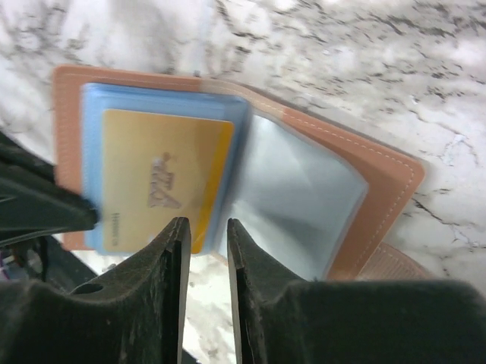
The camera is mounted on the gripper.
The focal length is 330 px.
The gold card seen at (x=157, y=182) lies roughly 0.035 m from the fingertips.
